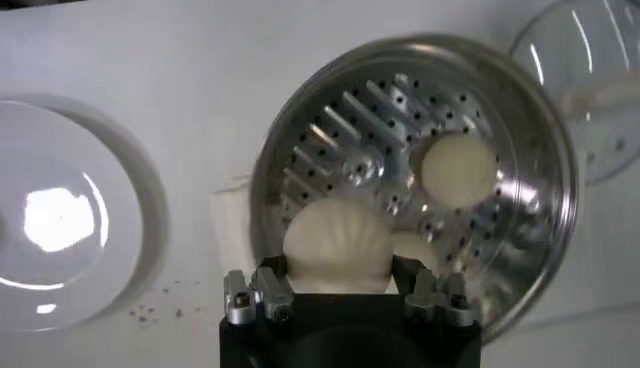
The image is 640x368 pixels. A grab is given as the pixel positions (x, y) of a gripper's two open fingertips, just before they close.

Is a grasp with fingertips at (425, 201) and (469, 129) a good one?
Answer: Yes

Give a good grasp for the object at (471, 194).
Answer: [[439, 209], [468, 127]]

